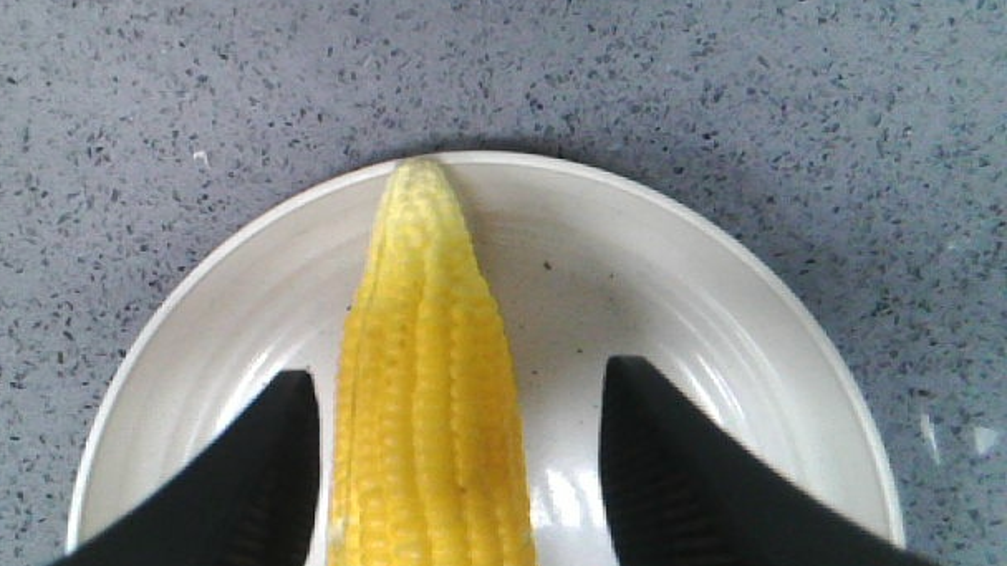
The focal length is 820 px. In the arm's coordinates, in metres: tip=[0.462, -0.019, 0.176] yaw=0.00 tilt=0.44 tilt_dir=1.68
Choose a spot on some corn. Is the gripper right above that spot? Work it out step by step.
Corn: at (431, 532)
Going straight down, the gripper lands at: (465, 376)
Gap right in the image ≈ -0.006 m
Gap up in the image ≈ -0.026 m
Image right, in the arm's axes = (cos(yaw), sin(yaw)) = (cos(0.00), sin(0.00)) = (1.000, 0.000)
Image up, in the arm's axes = (-sin(yaw), cos(yaw)) = (0.000, 1.000)
Move = gap right × image right + gap up × image up = -0.006 × (1.000, 0.000) + (-0.026) × (0.000, 1.000) = (-0.006, -0.026) m
Goal = tip + move = (0.462, -0.019) + (-0.006, -0.026) = (0.456, -0.045) m
Length of the move = √((-0.006)² + (-0.026)²) = 0.027 m
Lined up (within 0.02 m)? 0.027 ≥ 0.02, so no
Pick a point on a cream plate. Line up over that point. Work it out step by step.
Cream plate: at (600, 267)
Going straight down, the gripper lands at: (465, 376)
Gap right in the image ≈ 0.034 m
Gap up in the image ≈ 0.023 m
Image right, in the arm's axes = (cos(yaw), sin(yaw)) = (cos(0.00), sin(0.00)) = (1.000, 0.000)
Image up, in the arm's axes = (-sin(yaw), cos(yaw)) = (0.000, 1.000)
Move = gap right × image right + gap up × image up = 0.034 × (1.000, 0.000) + 0.023 × (0.000, 1.000) = (0.034, 0.023) m
Goal = tip + move = (0.462, -0.019) + (0.034, 0.023) = (0.496, 0.004) m
Length of the move = √(0.034² + 0.023²) = 0.041 m
Lined up to begin with (within 0.02 m)? 0.041 ≥ 0.02, so no
